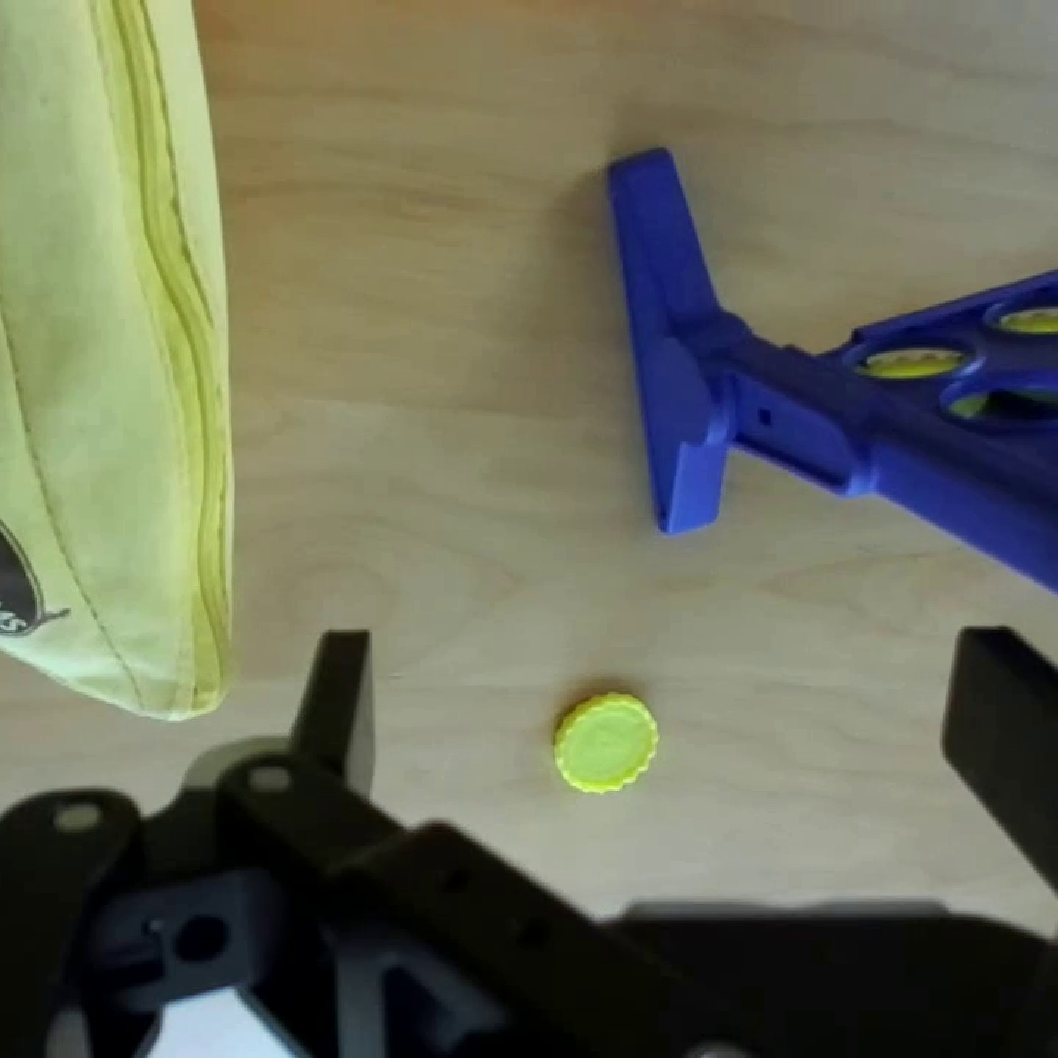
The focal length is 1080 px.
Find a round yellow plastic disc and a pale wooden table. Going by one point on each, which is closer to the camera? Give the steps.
Round yellow plastic disc: at (606, 742), depth ≈ 31.7 cm
Pale wooden table: at (429, 369), depth ≈ 26.4 cm
Depths: 26.4 < 31.7
Closer: pale wooden table
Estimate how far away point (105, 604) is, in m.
0.22
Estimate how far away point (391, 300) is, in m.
0.26
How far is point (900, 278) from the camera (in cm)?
29.0
